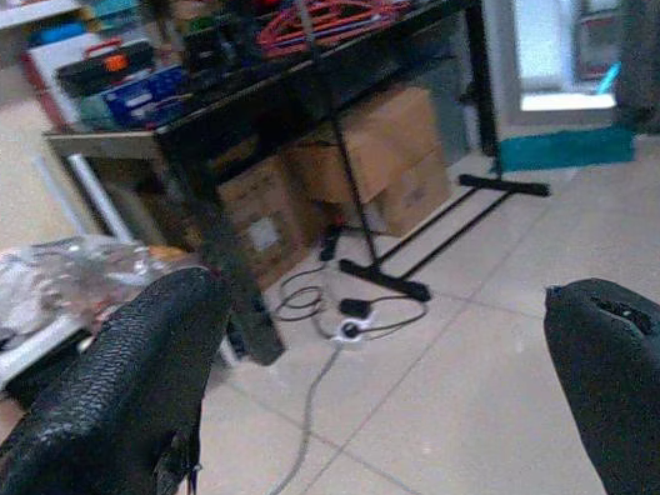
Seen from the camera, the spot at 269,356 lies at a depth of 53.8 inches.
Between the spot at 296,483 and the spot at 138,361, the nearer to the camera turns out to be the spot at 138,361.
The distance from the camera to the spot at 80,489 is 2.4 inches.
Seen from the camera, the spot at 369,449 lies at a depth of 41.7 inches.
